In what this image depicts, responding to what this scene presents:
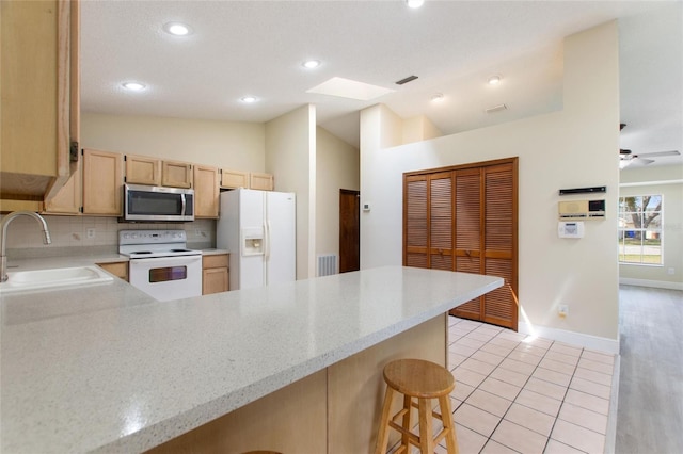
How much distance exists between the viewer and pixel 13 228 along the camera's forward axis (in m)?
3.08

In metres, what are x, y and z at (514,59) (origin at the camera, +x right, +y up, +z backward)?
(1.92, 1.86, -3.47)

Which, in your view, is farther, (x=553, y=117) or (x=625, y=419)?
(x=553, y=117)

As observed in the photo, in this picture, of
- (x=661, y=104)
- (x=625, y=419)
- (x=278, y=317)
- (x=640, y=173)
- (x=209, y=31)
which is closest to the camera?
(x=278, y=317)

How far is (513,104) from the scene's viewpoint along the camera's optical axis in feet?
15.1

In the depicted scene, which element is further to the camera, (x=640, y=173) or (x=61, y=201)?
(x=640, y=173)

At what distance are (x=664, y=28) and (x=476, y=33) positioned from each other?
1.63 meters

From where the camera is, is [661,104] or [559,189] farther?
[661,104]

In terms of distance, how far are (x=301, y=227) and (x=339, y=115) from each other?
2.00 metres

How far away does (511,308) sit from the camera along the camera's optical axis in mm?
3561

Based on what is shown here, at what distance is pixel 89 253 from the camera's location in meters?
3.52

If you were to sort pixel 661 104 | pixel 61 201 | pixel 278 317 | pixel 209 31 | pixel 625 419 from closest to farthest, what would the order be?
pixel 278 317, pixel 625 419, pixel 209 31, pixel 61 201, pixel 661 104

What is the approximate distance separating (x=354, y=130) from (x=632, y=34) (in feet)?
12.1

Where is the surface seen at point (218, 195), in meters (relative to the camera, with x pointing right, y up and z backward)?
(-1.68, 0.43, -4.28)

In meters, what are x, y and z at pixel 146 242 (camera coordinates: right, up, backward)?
(-2.38, -0.19, -3.84)

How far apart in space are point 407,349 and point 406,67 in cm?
301

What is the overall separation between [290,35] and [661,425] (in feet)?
12.4

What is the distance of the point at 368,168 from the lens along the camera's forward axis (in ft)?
16.1

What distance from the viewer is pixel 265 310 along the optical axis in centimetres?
119

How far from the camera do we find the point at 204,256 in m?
3.88

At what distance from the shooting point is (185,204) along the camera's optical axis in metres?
3.86

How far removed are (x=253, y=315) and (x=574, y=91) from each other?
12.0 ft

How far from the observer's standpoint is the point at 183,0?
6.79ft
